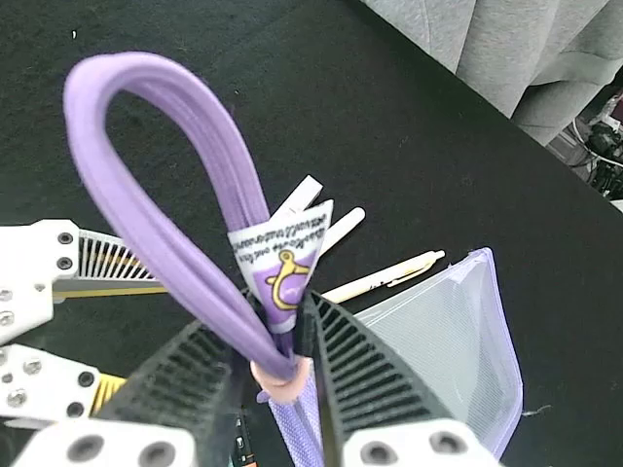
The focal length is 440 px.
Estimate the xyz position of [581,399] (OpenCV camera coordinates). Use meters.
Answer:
(0.218, 0.135, 0.348)

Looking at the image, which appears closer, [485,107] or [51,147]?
[51,147]

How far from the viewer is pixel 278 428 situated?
301 millimetres

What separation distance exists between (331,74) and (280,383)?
1.200ft

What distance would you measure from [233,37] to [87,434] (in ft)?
1.355

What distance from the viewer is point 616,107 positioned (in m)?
1.501

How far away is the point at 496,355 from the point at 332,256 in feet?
0.496

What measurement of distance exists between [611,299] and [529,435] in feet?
0.489

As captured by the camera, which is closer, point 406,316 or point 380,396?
point 380,396

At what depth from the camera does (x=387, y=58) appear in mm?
450

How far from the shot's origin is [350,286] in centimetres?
34.4

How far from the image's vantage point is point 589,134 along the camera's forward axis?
5.311ft

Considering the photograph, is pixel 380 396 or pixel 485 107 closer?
pixel 380 396

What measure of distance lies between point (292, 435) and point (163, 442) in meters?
0.237

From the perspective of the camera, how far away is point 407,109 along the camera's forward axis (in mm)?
429

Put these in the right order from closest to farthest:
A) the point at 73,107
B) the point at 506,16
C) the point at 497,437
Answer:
the point at 73,107, the point at 497,437, the point at 506,16

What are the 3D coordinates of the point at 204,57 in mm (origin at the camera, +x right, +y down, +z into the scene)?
(-93, -158, 408)

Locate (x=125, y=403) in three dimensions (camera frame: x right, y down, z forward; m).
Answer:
(-0.035, 0.034, 0.085)

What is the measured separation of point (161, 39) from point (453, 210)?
309mm

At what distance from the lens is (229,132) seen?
3.93 inches

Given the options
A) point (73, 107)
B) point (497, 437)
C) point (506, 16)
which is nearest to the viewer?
point (73, 107)

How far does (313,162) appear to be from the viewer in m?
0.386

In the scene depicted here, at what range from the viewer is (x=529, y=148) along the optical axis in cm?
43.6
